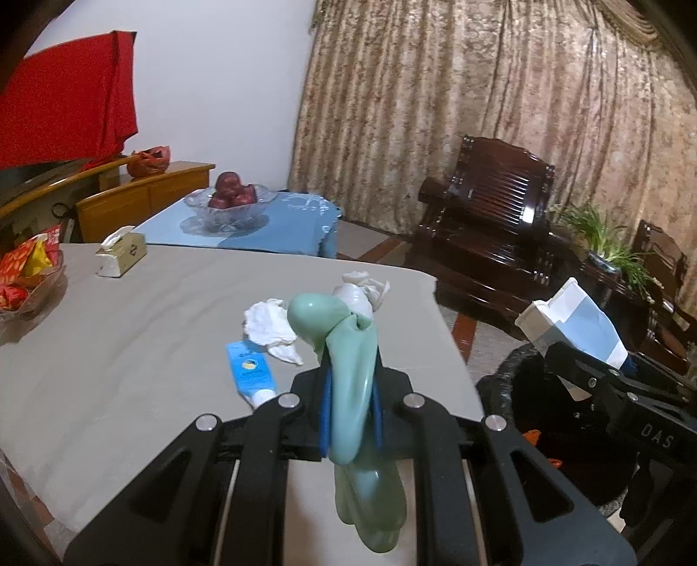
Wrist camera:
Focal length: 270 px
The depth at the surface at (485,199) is 1.60 m.
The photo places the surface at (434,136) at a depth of 1.80 m.
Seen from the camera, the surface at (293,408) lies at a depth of 0.07 m.
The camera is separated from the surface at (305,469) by 0.21 m.
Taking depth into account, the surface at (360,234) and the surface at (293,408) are 2.14 m apart.
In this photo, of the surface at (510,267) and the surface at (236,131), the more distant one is the surface at (236,131).
